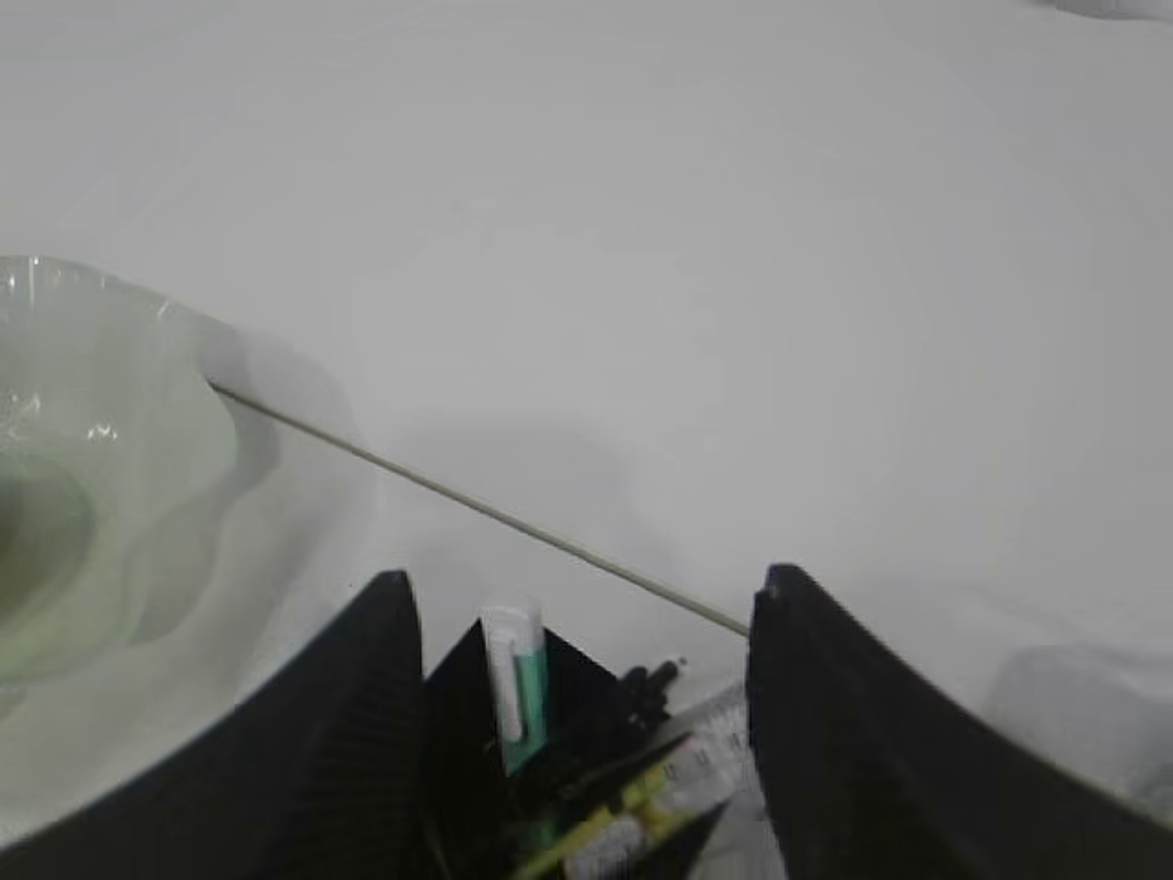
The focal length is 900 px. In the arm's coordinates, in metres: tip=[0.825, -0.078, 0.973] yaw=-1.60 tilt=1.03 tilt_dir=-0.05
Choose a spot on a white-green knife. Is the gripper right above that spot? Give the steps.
White-green knife: at (515, 677)
Where the gripper would land: (555, 792)
Error right in the image ≈ -0.010 m
Error up in the image ≈ 0.025 m
Image right, in the arm's axes = (cos(yaw), sin(yaw)) = (cos(-1.60), sin(-1.60)) = (-0.029, -1.000)
Image up, in the arm's axes = (-sin(yaw), cos(yaw)) = (1.000, -0.029)
Move = error right · image right + error up · image up = -0.010 · (-0.029, -1.000) + 0.025 · (1.000, -0.029) = (0.025, 0.009) m
Goal = tip + move = (0.825, -0.078) + (0.025, 0.009) = (0.850, -0.069) m
Length of the move = √(0.025² + 0.009²) = 0.027 m
Lined up (within 0.02 m)? 0.027 ≥ 0.02, so no
